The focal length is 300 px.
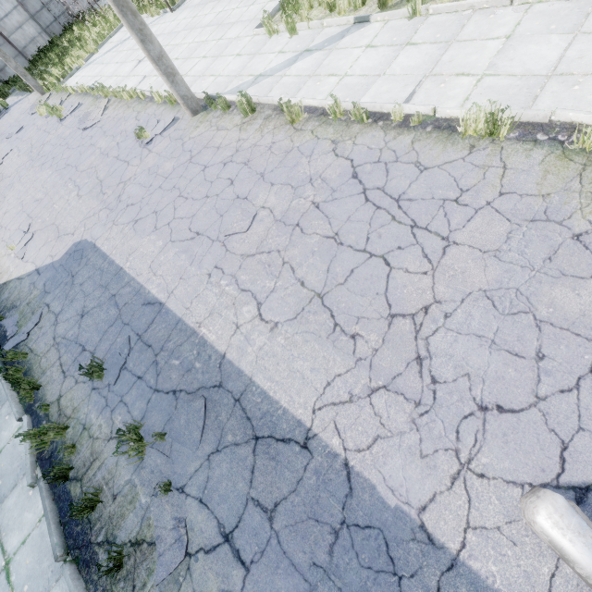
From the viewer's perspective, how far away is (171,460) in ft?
13.9

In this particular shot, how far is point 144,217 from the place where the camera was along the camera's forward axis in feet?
24.5

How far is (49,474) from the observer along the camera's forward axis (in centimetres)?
498

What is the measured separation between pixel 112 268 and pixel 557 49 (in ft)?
31.2

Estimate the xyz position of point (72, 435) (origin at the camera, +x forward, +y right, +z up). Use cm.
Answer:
(517, -390, -243)

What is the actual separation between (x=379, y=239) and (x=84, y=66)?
911 inches

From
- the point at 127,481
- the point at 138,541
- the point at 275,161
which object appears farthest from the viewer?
the point at 275,161

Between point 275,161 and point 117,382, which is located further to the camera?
point 275,161

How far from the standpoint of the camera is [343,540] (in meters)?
3.10

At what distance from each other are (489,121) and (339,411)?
4.79m

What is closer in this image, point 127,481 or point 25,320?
point 127,481

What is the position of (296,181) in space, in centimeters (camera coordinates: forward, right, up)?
(589, 1, 227)

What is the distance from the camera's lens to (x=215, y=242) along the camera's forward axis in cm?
600

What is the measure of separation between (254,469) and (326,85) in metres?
7.97

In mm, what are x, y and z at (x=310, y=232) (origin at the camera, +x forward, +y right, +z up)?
(5160, 250, 1105)

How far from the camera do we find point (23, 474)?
520 centimetres

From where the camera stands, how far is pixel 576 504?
2.60 m

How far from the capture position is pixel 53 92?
58.3 ft

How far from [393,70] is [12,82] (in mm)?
32376

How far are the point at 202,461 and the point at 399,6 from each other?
10.7m

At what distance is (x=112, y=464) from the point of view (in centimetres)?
459

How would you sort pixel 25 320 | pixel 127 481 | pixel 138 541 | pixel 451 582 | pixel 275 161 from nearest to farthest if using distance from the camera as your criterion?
pixel 451 582 → pixel 138 541 → pixel 127 481 → pixel 275 161 → pixel 25 320

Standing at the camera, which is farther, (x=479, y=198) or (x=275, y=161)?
(x=275, y=161)
